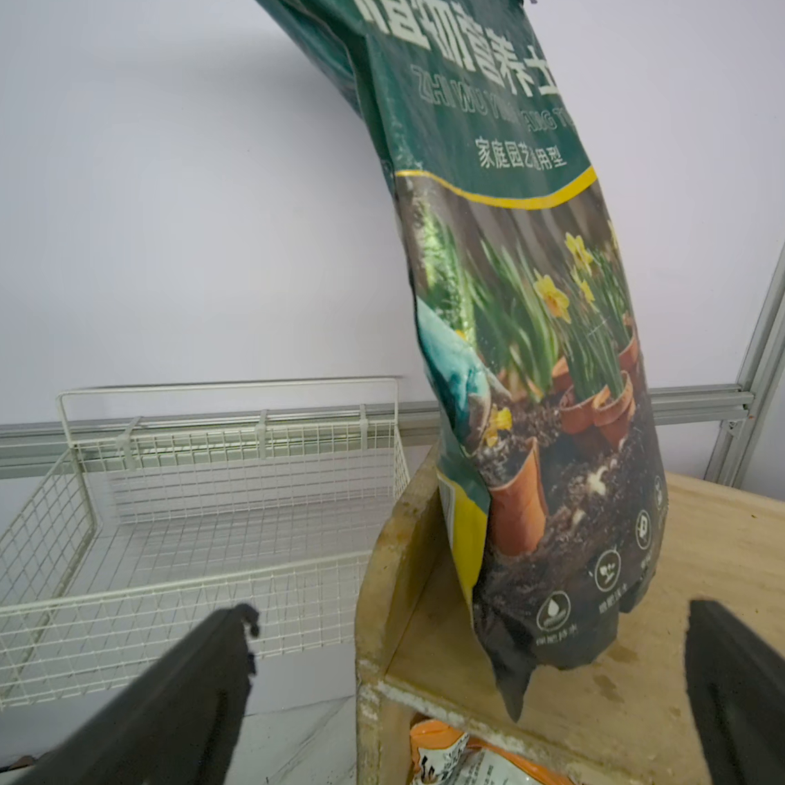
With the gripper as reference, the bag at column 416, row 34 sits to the left.
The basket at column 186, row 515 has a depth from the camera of 44.6 cm.
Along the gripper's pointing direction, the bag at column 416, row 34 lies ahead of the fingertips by 12.6 cm.
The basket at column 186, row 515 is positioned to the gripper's left.
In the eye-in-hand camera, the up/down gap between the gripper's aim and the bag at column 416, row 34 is 11.1 cm up.
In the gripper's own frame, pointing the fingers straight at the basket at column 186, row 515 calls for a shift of 26.7 cm left and 23.2 cm down.
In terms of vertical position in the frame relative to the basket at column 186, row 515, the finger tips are further down.
